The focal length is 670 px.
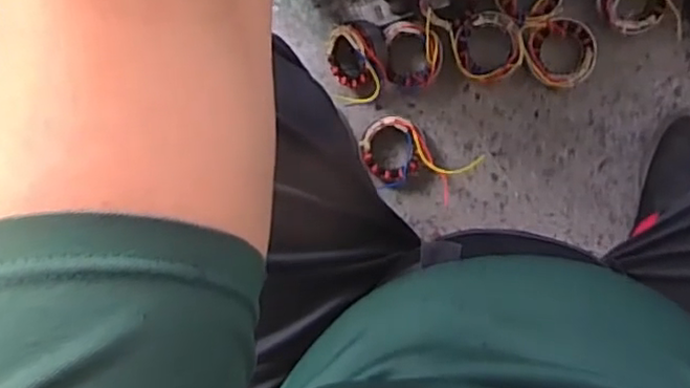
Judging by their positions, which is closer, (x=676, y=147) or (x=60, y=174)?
(x=60, y=174)

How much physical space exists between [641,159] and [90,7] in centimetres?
81.3

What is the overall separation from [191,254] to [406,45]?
72.3 cm

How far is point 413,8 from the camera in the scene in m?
0.85

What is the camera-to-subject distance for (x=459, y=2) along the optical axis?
33.47 inches

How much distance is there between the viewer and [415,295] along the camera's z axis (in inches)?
17.41

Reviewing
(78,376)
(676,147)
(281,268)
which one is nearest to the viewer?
(78,376)

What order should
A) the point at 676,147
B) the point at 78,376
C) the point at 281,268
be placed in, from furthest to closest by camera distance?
the point at 676,147 > the point at 281,268 > the point at 78,376

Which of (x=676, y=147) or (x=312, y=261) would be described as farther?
(x=676, y=147)

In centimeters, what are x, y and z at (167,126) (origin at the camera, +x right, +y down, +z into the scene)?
(-5.3, -2.1, 21.0)

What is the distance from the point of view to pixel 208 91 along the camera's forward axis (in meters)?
0.22

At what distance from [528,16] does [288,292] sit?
1.704 ft

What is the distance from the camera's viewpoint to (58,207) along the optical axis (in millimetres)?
202

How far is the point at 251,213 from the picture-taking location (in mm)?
242

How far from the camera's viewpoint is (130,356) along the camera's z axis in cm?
20.5

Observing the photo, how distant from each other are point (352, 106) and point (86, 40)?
0.73 metres

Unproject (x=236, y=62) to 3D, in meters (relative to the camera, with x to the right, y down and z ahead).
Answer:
(-0.036, -0.044, 0.226)

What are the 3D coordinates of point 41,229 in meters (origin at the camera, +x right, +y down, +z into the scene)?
(-0.085, 0.009, 0.202)

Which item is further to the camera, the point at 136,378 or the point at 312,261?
the point at 312,261

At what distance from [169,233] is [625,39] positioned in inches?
31.44

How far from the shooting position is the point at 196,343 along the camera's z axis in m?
0.22

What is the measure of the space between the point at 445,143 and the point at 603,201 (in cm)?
22.9

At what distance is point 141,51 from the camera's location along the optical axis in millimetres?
203
